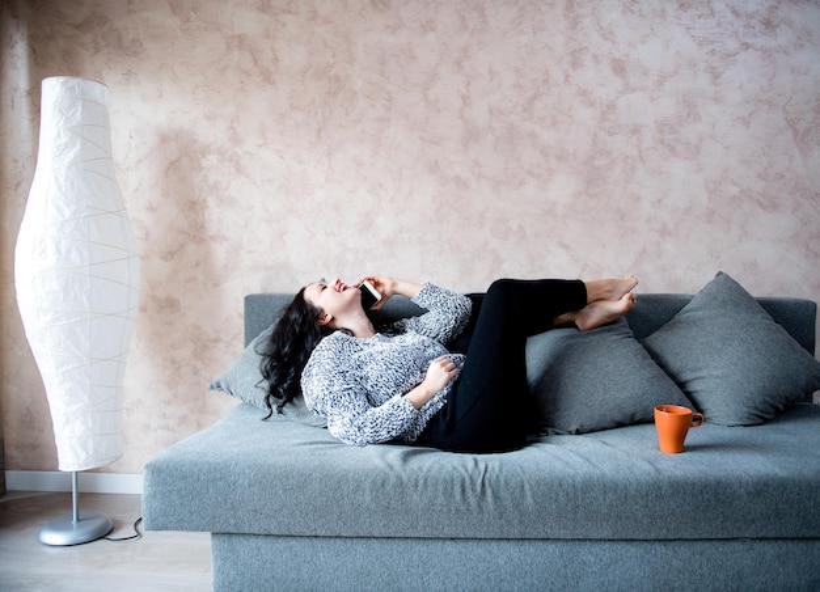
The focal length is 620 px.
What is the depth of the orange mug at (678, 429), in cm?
168.0
